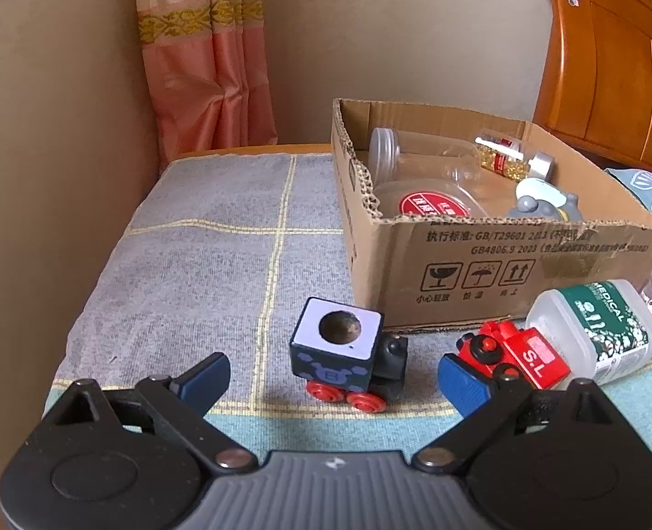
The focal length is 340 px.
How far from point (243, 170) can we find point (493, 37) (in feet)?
2.653

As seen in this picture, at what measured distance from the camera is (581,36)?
20.20 inches

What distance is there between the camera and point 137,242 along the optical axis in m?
0.253

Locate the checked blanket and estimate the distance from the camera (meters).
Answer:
(210,243), 0.254 meters

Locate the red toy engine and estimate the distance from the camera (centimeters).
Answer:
(514, 358), 15.1 centimeters

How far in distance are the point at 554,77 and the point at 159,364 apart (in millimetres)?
923

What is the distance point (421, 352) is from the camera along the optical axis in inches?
7.34

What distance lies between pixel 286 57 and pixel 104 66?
492 mm

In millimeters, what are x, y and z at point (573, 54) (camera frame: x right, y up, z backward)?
(579, 506, -537)

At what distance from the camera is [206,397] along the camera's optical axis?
0.369 feet

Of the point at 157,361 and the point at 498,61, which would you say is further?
the point at 498,61

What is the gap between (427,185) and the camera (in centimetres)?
21.6

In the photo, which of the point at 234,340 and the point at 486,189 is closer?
the point at 234,340

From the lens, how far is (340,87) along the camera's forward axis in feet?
2.701

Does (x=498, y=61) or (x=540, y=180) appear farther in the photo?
(x=498, y=61)

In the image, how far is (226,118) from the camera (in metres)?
0.579

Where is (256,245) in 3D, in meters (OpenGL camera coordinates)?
(-0.052, 0.015, -0.255)

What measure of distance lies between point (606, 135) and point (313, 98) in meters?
0.800

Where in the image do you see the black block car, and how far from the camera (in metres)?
[343, 353], 0.125 metres

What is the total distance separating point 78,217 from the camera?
42.8 cm

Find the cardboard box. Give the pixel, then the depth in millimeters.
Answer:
(500, 252), 160 millimeters

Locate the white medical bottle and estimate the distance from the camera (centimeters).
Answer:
[602,330], 14.5 centimeters
